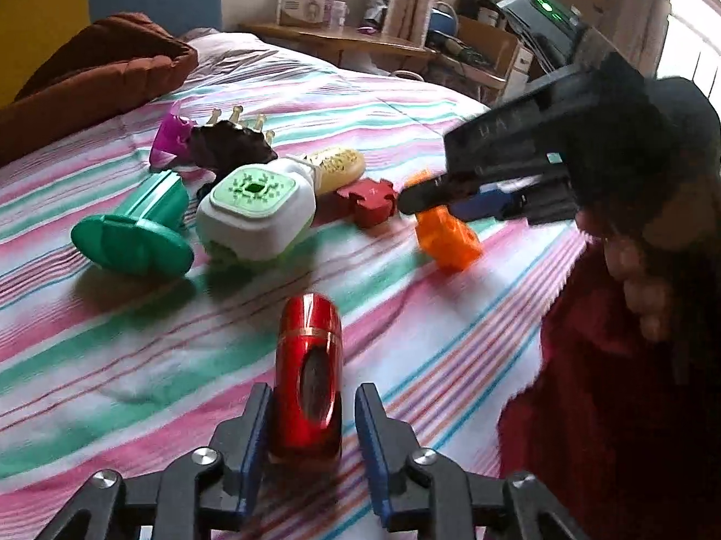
Question: What width must the gripper clear to close on the red cylinder at (307, 421) in mm?
Answer: 23 millimeters.

Question: I want to know how far the striped bedspread at (57, 371) is from the camera. Give it in mm.
Answer: 124 millimeters.

